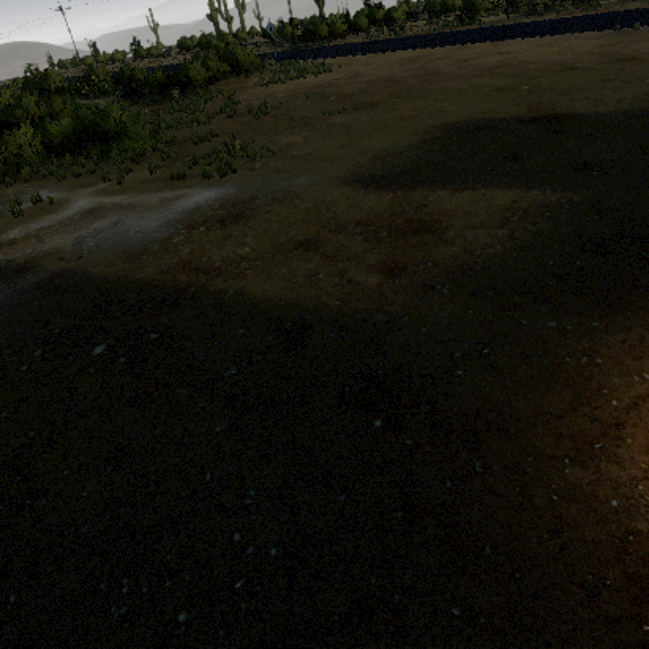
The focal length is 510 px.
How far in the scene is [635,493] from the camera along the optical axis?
347 cm

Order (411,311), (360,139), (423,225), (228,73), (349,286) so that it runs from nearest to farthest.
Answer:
(411,311) → (349,286) → (423,225) → (360,139) → (228,73)

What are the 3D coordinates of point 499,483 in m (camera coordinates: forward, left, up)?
(3.75, -1.30, -1.18)

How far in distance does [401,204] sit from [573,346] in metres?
4.92

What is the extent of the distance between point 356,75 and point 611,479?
24.4 metres

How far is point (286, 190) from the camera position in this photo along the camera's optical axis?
11032 millimetres

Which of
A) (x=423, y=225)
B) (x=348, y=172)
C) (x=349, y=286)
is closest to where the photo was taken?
(x=349, y=286)

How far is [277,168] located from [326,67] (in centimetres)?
1808

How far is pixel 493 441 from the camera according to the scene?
413 centimetres

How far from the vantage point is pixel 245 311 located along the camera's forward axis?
6.85 m

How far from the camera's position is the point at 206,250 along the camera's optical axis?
8916mm

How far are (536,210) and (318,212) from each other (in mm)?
3827

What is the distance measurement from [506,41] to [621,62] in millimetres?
9728

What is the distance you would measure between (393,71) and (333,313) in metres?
20.5

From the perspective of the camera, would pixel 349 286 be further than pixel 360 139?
No

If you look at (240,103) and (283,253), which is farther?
(240,103)

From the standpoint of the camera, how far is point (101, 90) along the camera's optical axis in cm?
3516

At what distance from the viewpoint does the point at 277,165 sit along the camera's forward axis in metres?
13.2

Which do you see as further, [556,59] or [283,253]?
[556,59]

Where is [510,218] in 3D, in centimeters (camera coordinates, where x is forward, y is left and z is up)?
(784, -289, 165)

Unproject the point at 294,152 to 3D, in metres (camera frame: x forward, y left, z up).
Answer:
(14.09, 0.84, 4.81)

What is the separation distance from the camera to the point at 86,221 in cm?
1194

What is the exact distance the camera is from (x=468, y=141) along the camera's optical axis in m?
12.1
